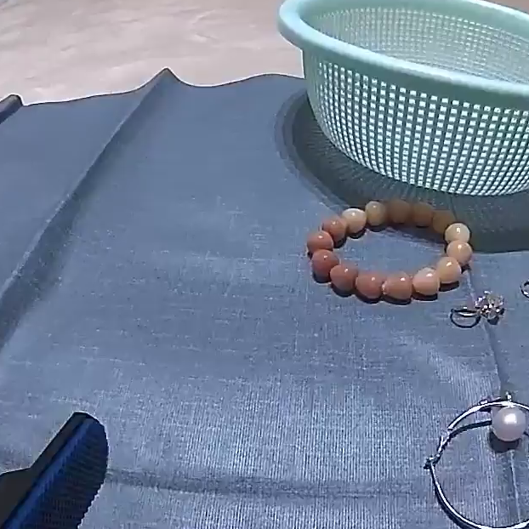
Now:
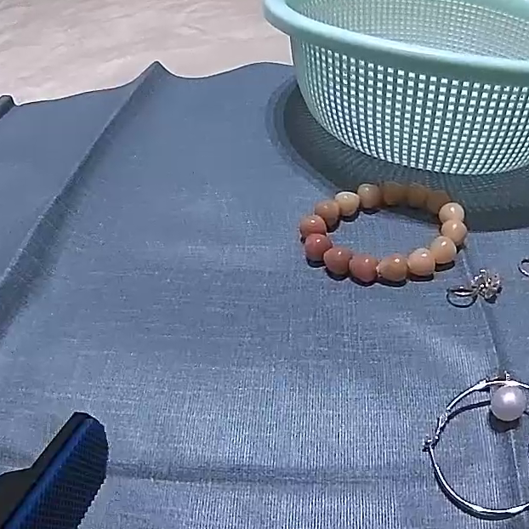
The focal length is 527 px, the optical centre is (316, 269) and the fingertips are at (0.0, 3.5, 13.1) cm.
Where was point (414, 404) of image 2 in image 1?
[417, 422]
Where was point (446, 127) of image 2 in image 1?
[454, 148]
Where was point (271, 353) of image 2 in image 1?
[277, 367]
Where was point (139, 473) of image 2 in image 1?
[143, 481]
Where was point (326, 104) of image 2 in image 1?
[336, 120]
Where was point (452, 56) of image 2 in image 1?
[462, 78]
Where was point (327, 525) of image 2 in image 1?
out of view
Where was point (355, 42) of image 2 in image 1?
[368, 59]
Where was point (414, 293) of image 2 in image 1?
[418, 312]
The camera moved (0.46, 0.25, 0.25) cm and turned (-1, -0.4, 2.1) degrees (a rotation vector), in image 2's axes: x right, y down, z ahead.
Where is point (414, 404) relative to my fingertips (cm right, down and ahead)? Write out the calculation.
In image 1: (417, 422)
Lens distortion: too large to triangulate
Depth ≈ 17.4 cm
Right of the camera ≈ 3.4 cm
Down from the camera ≈ 4.6 cm
From the fingertips = (right, down, depth) - fingertips = (3.4, 4.6, 17.4) - (0.0, 3.5, 13.1) = (3.4, 1.1, 4.3) cm
Is that point where the fingertips would close? no
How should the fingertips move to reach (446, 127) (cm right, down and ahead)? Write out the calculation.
In image 1: (454, 148)
Lens distortion: small
With the camera's turn undone = (454, 148) rotated by (1, 0.4, -2.1) degrees = (454, 133)
Disparity in x = 454 - 446 = 8 px, too small to triangulate
Depth ≈ 23.3 cm
Right of the camera ≈ 6.0 cm
Down from the camera ≈ -6.6 cm
From the fingertips = (right, down, depth) - fingertips = (6.0, -6.6, 23.3) - (0.0, 3.5, 13.1) = (6.0, -10.1, 10.2) cm
Is that point where the fingertips would close? no
